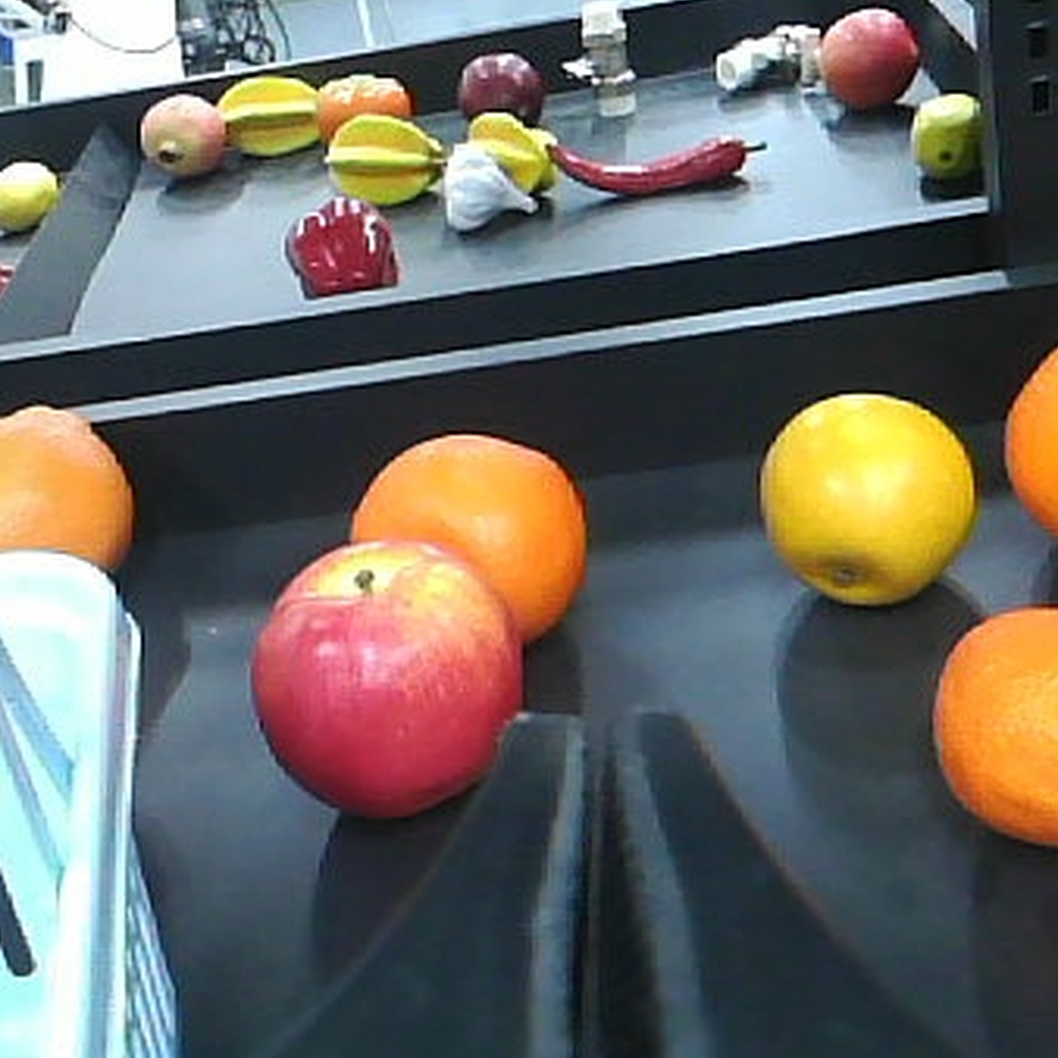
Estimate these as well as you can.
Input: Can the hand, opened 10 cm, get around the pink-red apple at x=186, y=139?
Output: Yes.
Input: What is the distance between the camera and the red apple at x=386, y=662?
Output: Approximately 52.2 cm.
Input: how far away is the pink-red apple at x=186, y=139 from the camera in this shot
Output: Its depth is about 143.5 cm.
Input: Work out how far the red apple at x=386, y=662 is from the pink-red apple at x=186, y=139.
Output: They're about 103.4 cm apart.
